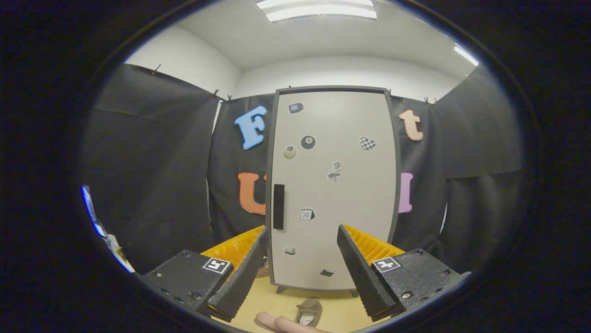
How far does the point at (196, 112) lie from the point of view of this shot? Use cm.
86.8cm

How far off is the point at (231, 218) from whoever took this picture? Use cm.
100.0cm

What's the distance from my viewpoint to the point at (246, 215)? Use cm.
99.2cm

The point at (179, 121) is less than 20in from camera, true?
no

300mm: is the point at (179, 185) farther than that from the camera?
yes

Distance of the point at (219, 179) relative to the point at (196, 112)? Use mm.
652mm

